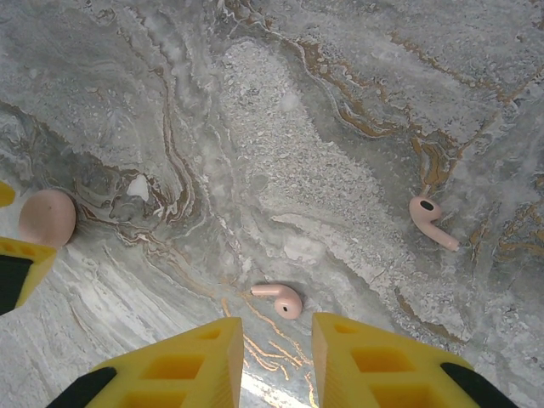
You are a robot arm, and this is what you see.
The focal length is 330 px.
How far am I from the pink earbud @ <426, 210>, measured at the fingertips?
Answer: 10.4 cm
